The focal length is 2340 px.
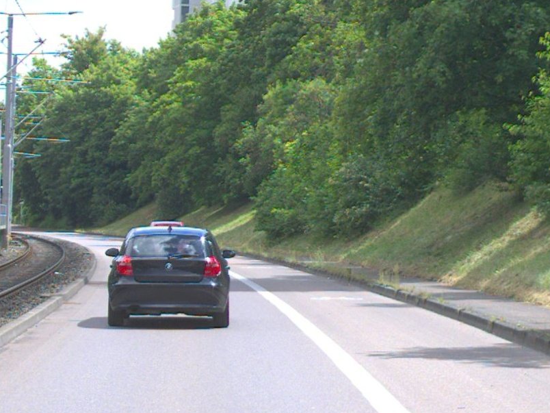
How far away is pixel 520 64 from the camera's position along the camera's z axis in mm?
55476

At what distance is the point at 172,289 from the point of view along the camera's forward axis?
31920 millimetres

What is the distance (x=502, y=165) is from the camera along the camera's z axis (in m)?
69.8

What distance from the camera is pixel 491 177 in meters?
69.5

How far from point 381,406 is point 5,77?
56605 millimetres

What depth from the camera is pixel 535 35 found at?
54.5 meters

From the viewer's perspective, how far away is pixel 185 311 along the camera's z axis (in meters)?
32.2

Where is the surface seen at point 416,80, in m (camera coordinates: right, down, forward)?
(3.39, -2.99, 56.32)

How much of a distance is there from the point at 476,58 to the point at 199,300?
84.1 ft

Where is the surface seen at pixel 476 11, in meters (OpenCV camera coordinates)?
(4.65, -4.46, 54.15)

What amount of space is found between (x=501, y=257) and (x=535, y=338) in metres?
22.0

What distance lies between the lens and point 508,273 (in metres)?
46.6

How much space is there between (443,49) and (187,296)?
26089 mm

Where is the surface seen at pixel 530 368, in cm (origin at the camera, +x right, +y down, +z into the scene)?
(269, 169, 2466)

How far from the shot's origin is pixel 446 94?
191 ft

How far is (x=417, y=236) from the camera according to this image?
71.5 metres

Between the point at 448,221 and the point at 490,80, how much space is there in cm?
1174
